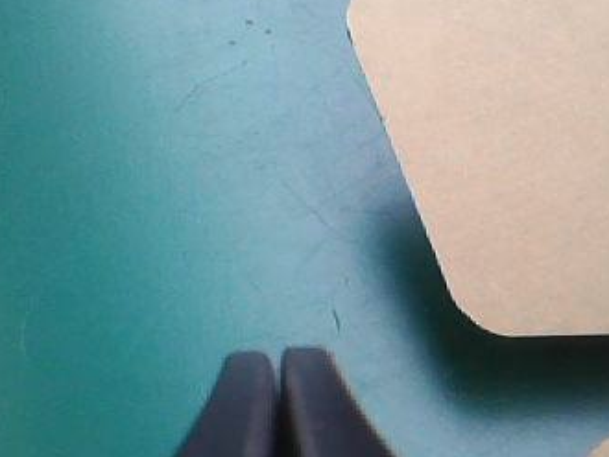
More than 0.13 m between the camera and the lid at (608, 94)?
=> Yep
In this picture, how far from the camera is the spot at (432, 104)? Measure in m. Number only.
=> 0.273
Is the spot at (475, 456) or the spot at (120, 205) the nearer one?
=> spot at (475, 456)
Distance, the spot at (567, 365) to the lid at (608, 94)? Measure in m. Number only.
=> 0.100
what depth is the spot at (567, 365) at
Measure in m. Number only.
=> 0.312
How far into the scene is the spot at (486, 411), counting from the camera? Measure in m. Number only.
=> 0.307
Depth of the spot at (432, 432) from the viewer? Measure in m. Number only.
=> 0.305
Depth estimate for the spot at (141, 271), please. Measure in m. Number only.
=> 0.342
